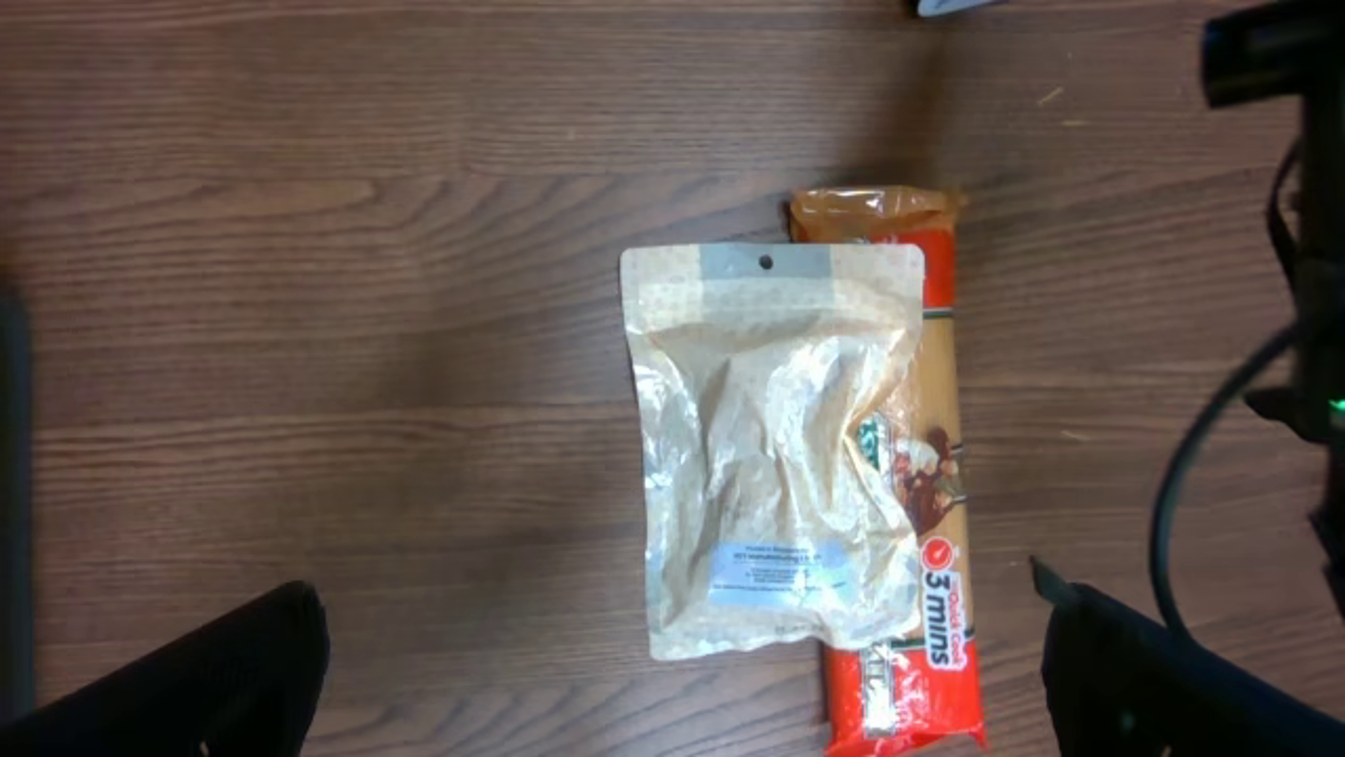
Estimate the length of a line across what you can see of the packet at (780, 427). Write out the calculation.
True size ≈ 21.8 cm
Edge pixels: (770, 247), (793, 639)
Size in pixels = √((793 − 770)² + (639 − 247)²) = 393 px
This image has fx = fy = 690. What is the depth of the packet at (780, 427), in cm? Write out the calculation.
Depth = focal length × true size ÷ size in pixels = 690 × 21.8 ÷ 393 = 38.3 cm
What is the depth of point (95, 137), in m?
0.348
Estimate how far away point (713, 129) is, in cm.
38.6
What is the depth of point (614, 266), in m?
0.381
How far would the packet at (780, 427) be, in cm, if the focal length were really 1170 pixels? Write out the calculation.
Depth = focal length × true size ÷ size in pixels = 1170 × 21.8 ÷ 393 = 64.9 cm
